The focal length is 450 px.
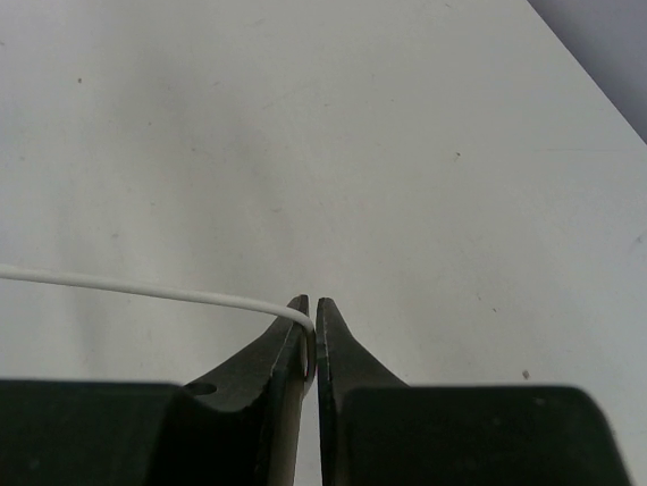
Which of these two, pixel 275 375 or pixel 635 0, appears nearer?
pixel 275 375

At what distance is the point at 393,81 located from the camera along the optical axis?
0.46 m

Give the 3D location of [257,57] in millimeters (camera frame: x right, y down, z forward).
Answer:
(-72, -201, 488)

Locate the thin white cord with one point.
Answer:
(116,284)

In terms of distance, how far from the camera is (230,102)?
1.530 ft

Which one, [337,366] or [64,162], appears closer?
[337,366]

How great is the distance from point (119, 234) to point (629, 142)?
48.8 cm

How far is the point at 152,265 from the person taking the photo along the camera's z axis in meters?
0.40

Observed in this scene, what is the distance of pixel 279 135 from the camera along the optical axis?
44.6 centimetres

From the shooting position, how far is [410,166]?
0.42 meters

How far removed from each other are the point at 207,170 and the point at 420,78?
237 millimetres

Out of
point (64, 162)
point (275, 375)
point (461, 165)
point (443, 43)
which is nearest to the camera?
point (275, 375)

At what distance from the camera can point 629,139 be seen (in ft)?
1.38

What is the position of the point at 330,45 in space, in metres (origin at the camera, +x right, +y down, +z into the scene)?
(0.008, -0.213, 0.488)

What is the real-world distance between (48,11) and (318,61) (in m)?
0.33

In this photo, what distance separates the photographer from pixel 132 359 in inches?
14.47

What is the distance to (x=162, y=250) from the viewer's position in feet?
1.33

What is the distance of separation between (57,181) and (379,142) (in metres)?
0.32
